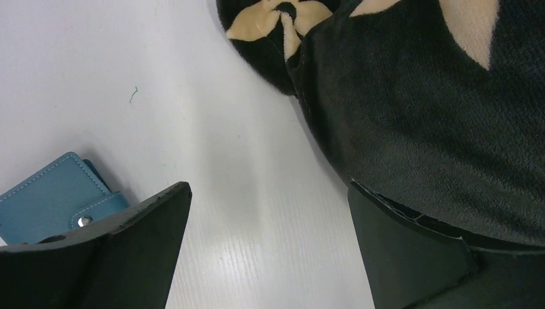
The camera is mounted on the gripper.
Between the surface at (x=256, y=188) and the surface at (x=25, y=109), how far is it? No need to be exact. Estimated: 21 centimetres.
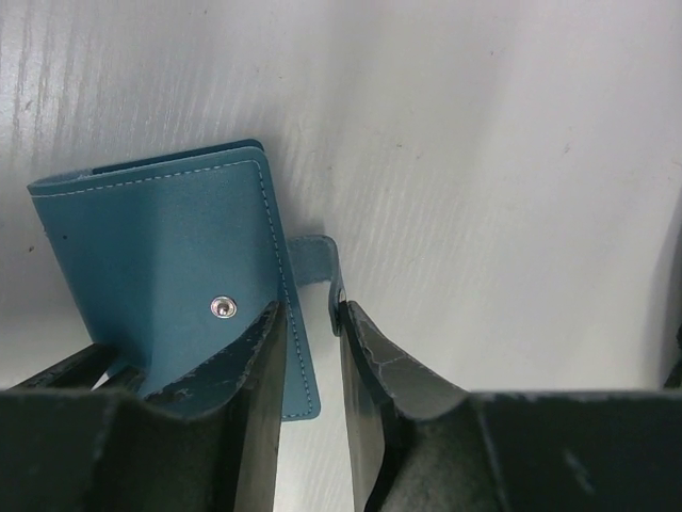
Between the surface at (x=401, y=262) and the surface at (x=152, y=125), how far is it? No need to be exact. Estimated: 11 centimetres.
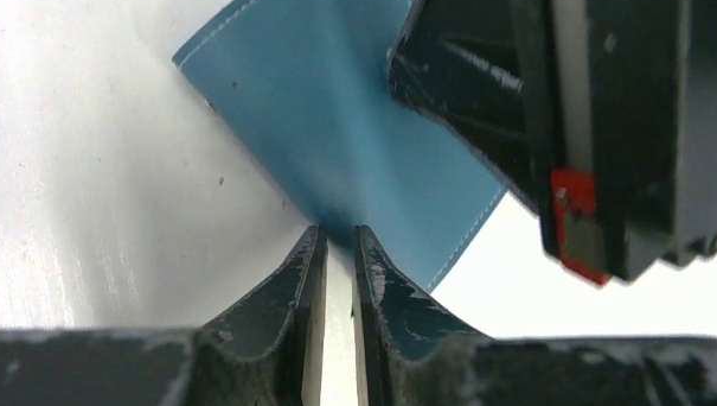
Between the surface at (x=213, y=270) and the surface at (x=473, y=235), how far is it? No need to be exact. Estimated: 9 centimetres.
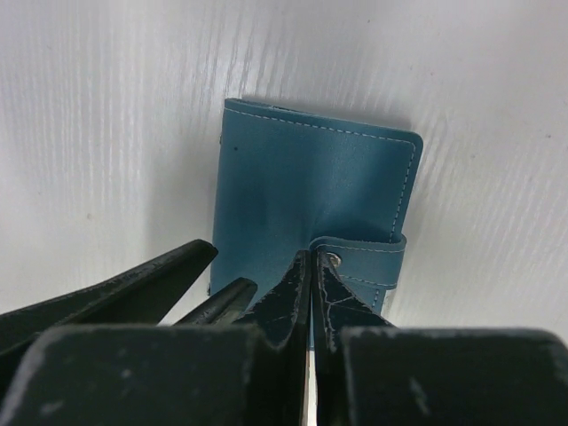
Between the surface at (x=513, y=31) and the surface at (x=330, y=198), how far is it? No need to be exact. Estimated: 9 centimetres.
